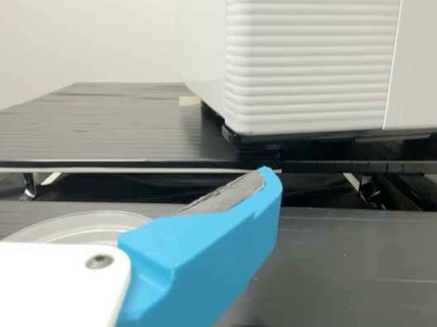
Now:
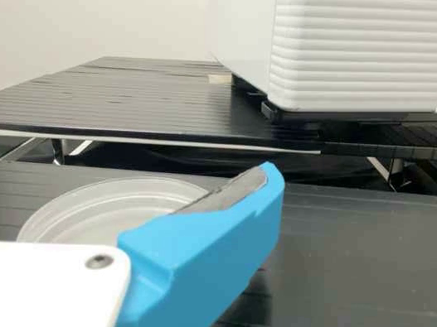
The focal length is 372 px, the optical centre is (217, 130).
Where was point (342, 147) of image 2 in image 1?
[302, 165]
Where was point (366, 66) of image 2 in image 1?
[314, 90]
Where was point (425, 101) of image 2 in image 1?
[372, 117]
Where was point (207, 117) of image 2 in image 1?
[174, 142]
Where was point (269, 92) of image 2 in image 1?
[226, 116]
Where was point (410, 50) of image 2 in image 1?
[353, 73]
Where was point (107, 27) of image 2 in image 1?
[77, 54]
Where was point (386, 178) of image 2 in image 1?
[355, 189]
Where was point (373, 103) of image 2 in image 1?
[324, 124]
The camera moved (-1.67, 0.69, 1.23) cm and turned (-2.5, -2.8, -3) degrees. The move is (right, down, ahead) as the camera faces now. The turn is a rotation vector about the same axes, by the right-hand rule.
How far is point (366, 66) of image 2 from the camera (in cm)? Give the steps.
Same point in image 1: (314, 90)
Lens distortion: small
Corrected for the turn = (314, 90) rotated by (2.5, 2.8, 3) degrees = (337, 79)
Parallax in x = 337 - 366 = -29 px
Pixels from centre = 337 - 217 = 120 px
Depth = (focal length * move right - pixels from centre * move ahead) / parallax = (372 * (-1.67) - 120 * 1.23) / (-29) = (-621.24 - 147.6) / (-29) = -768.84 / (-29) = 26.5 cm
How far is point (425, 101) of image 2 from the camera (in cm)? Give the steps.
Same point in image 1: (372, 117)
Lens distortion: small
Corrected for the turn = (372, 117) rotated by (2.5, 2.8, 3) degrees = (395, 109)
Parallax in x = 395 - 425 = -30 px
Pixels from centre = 395 - 217 = 178 px
Depth = (focal length * move right - pixels from centre * move ahead) / parallax = (372 * (-1.67) - 178 * 1.23) / (-30) = (-621.24 - 218.94) / (-30) = -840.18 / (-30) = 28.0 cm
